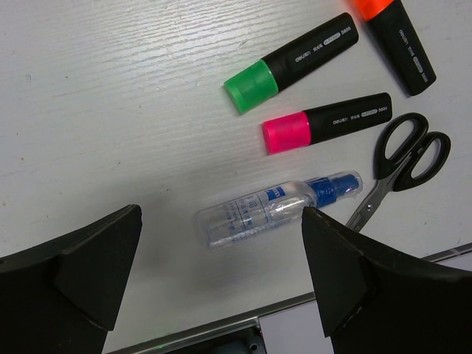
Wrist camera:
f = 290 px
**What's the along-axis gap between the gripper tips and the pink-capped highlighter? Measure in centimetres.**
9 centimeters

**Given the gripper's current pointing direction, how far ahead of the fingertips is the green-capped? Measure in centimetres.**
10 centimeters

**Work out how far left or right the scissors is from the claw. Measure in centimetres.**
right by 14 centimeters

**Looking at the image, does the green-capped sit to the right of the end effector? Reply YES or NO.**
YES

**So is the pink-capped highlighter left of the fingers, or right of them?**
right

